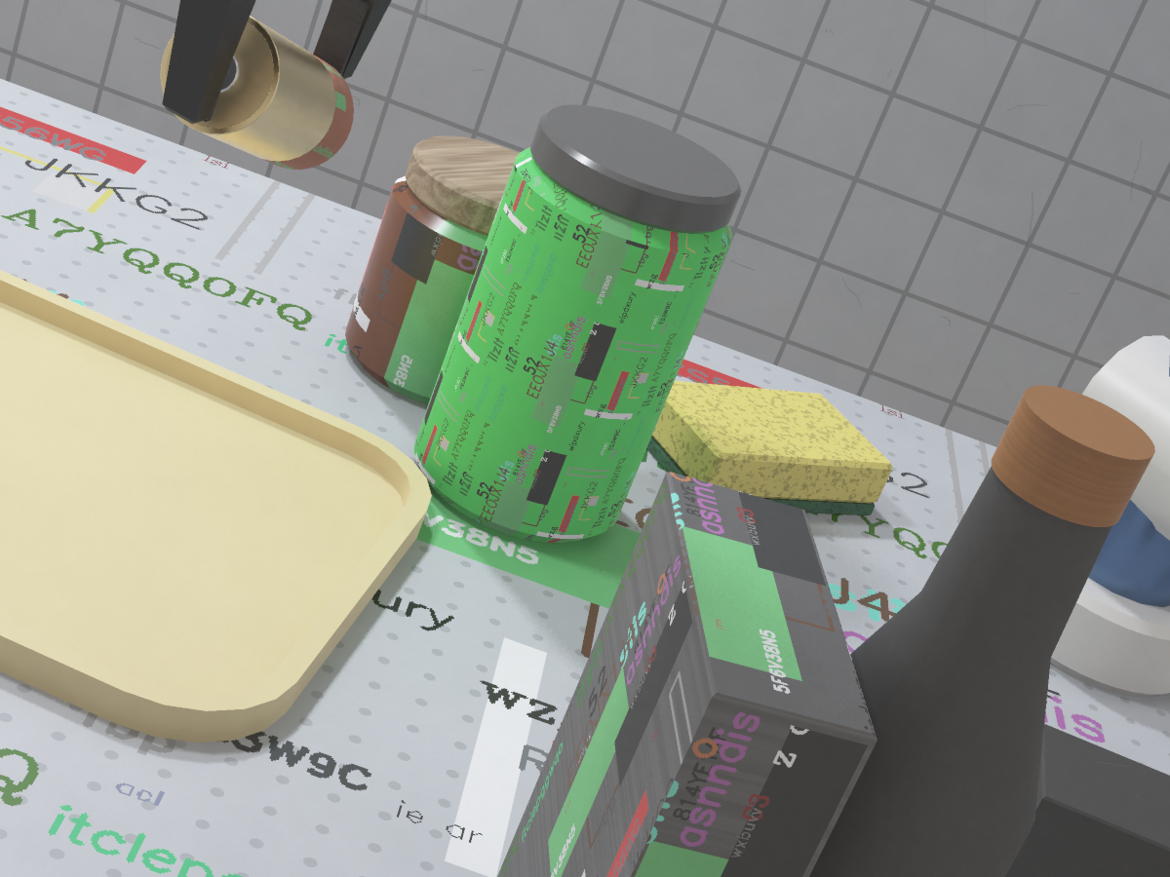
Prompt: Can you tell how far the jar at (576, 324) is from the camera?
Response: Its depth is about 0.762 m.

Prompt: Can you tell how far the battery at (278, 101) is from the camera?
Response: Its depth is about 0.431 m.

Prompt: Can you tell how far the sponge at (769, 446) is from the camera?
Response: Its depth is about 0.896 m.

